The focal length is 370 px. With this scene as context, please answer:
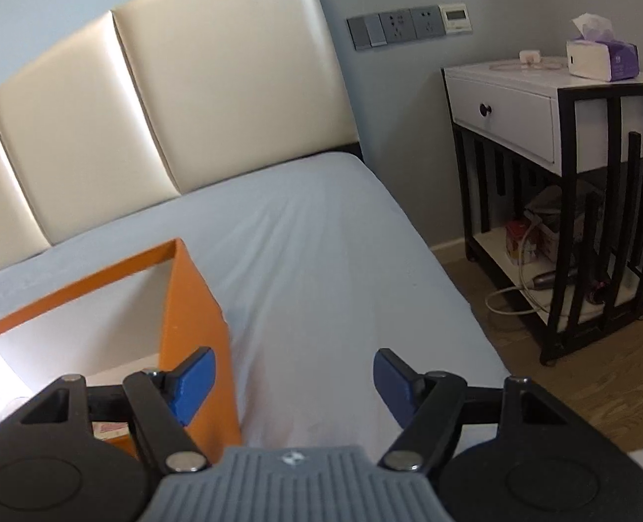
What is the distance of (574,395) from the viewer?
0.633 meters

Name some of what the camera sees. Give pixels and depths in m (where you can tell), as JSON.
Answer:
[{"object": "black-and-white nightstand", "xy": [564, 141], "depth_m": 0.468}, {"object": "cream padded headboard", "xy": [153, 106], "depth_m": 0.752}, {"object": "tissue box", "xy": [601, 59]}]

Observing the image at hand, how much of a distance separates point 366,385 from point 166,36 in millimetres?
812

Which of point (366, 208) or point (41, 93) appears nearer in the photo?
point (366, 208)

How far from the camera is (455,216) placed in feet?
3.521

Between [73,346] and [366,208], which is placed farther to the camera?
[366,208]

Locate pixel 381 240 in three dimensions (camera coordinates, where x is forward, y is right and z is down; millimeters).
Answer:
(457, 75, -26)

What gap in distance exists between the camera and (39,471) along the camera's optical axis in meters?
0.041

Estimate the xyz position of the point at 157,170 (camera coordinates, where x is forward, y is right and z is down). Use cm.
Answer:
(83.9, -40.4, -22.8)

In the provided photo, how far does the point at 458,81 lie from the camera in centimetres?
76.6

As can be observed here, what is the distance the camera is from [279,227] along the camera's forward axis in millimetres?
557

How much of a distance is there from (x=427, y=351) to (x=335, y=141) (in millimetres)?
671

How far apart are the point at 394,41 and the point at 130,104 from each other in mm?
669

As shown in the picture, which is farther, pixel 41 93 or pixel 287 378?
pixel 41 93

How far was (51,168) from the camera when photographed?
30.72 inches

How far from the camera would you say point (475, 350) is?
28.2cm

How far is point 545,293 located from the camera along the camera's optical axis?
0.786 metres

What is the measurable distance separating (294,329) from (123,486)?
0.312m
